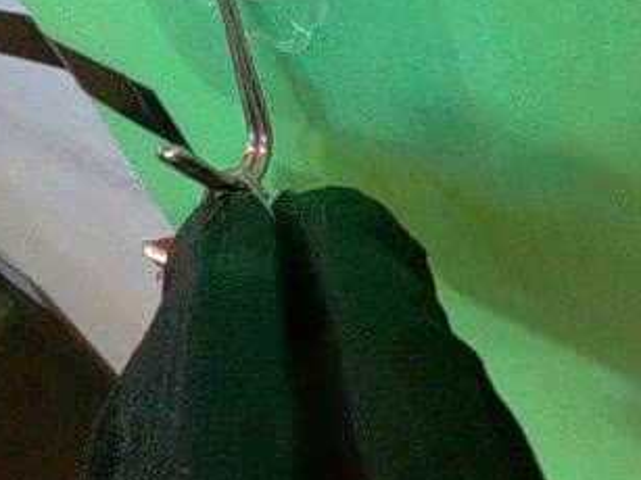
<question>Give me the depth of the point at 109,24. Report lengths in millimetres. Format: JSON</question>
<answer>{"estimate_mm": 150}</answer>
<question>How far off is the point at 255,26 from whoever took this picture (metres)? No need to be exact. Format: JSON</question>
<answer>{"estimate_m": 0.11}</answer>
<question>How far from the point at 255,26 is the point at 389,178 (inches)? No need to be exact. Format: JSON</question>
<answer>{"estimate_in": 1}</answer>
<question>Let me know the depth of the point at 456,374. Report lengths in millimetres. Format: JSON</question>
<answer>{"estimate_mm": 72}</answer>
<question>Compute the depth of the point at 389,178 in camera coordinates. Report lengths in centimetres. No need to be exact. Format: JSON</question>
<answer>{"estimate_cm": 12}</answer>
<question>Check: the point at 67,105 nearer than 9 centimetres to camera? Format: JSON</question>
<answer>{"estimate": false}</answer>
